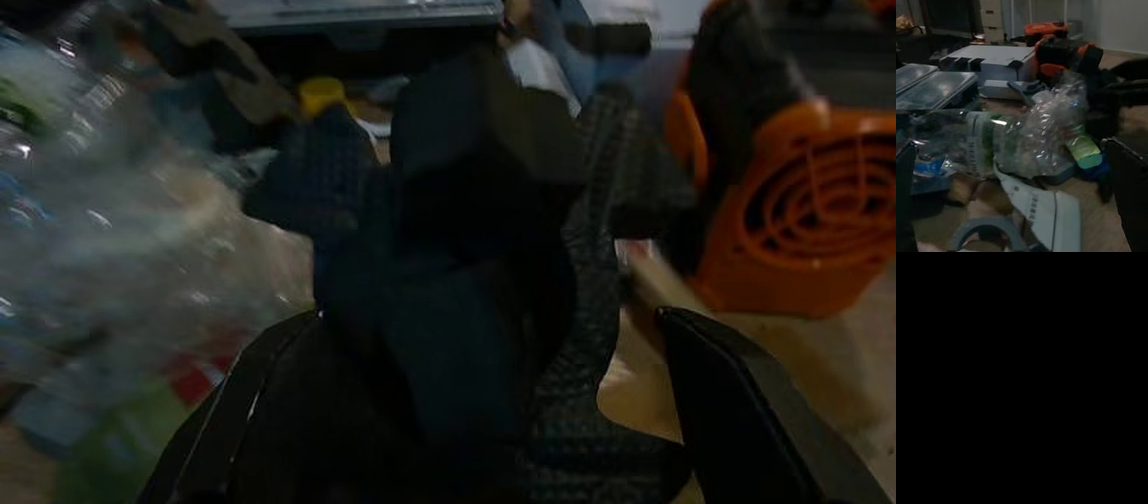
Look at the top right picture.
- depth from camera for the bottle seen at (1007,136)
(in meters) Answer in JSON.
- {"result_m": 0.34}
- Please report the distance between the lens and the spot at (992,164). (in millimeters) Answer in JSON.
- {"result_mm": 346}
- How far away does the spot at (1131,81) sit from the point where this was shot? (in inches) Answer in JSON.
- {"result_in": 16}
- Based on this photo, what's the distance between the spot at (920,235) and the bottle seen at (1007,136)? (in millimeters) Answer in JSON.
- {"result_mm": 132}
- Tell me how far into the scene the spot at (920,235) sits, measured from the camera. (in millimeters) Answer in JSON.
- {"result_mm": 293}
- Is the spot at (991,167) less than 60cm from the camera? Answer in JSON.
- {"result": true}
